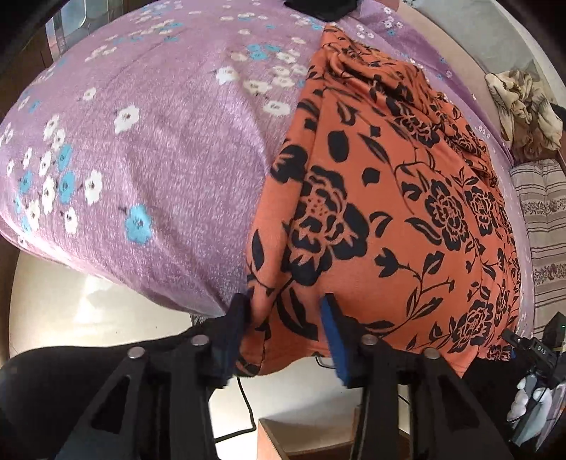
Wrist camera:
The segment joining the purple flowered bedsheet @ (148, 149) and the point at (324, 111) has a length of 12.7 cm.
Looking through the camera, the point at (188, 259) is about 10.8 cm away.
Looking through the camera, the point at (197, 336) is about 7.3 cm away.
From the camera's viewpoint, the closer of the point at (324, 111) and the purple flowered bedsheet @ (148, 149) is the purple flowered bedsheet @ (148, 149).
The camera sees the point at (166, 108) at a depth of 11.5 cm.
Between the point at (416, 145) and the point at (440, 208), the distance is 6.7 cm.
